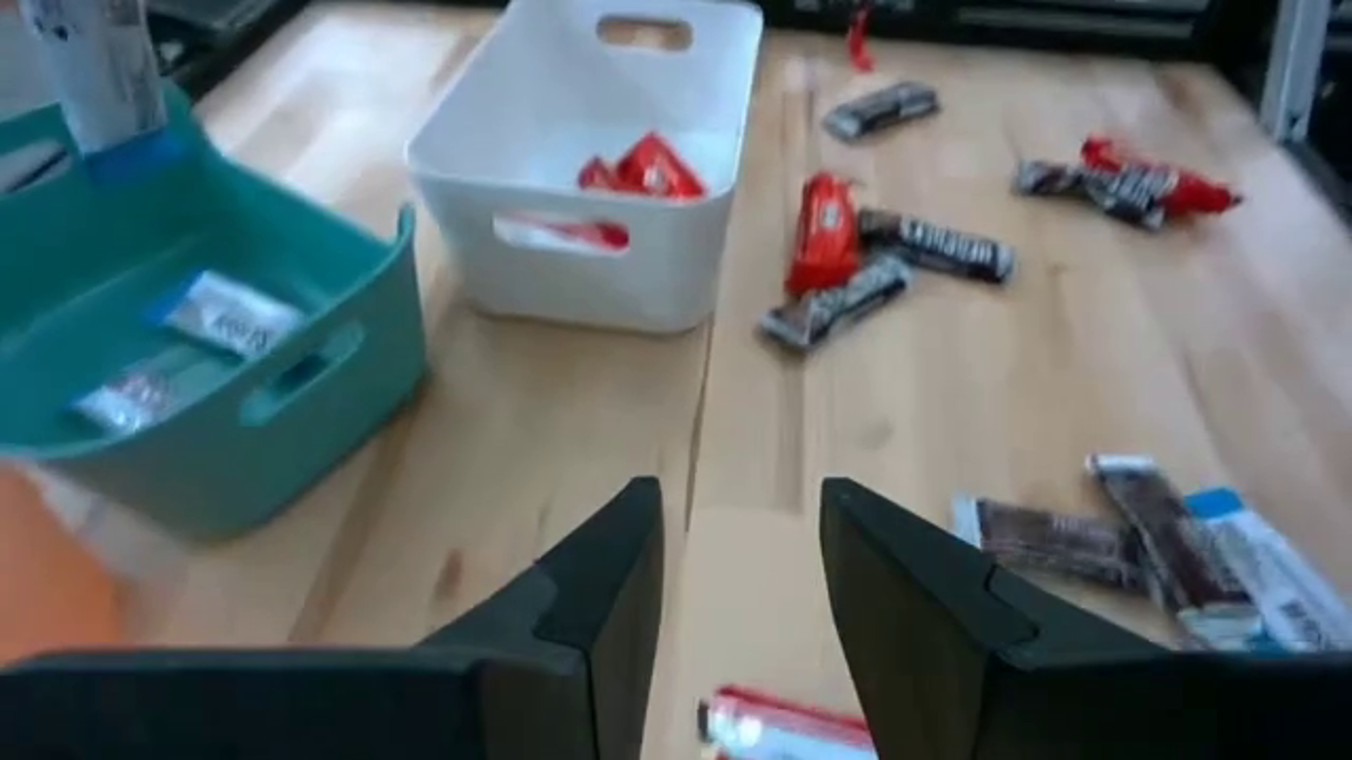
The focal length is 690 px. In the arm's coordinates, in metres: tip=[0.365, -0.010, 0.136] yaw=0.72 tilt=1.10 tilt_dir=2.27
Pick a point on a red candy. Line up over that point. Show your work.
Red candy: at (782, 725)
Going straight down, the gripper lands at: (698, 751)
Error right in the image ~ 0.026 m
Error up in the image ~ 0.007 m
Image right, in the arm's axes = (cos(yaw), sin(yaw)) = (cos(0.72), sin(0.72)) = (0.752, 0.659)
Image up, in the arm's axes = (-sin(yaw), cos(yaw)) = (-0.659, 0.752)
Move = error right * image right + error up * image up = 0.026 * (0.752, 0.659) + 0.007 * (-0.659, 0.752) = (0.015, 0.022) m
New position = tip + move = (0.365, -0.010) + (0.015, 0.022) = (0.380, 0.012) m
Length of the move = sqrt(0.015**2 + 0.022**2) = 0.027 m
Lined up before the move (within 0.02 m)? 0.027 >= 0.02, so no
